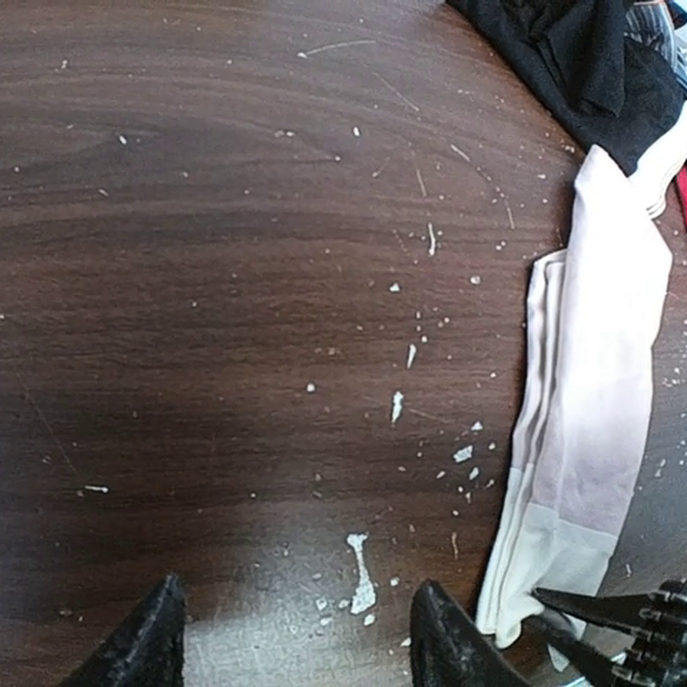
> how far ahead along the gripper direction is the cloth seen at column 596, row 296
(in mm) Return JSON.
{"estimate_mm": 155}
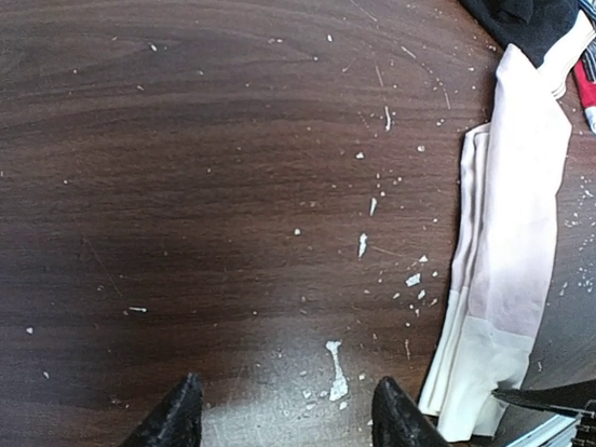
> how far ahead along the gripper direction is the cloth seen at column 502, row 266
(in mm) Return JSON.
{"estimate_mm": 111}
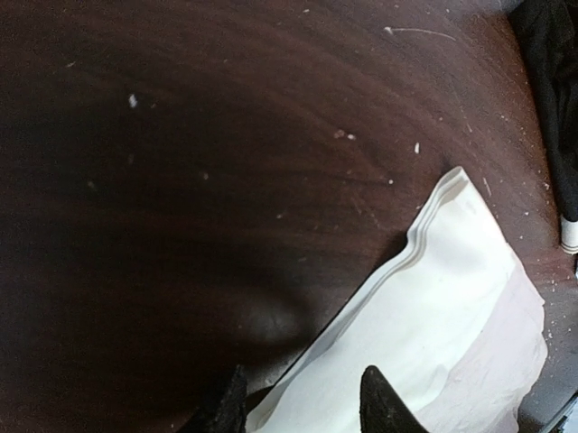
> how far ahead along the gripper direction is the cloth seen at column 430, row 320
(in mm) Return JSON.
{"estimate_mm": 34}
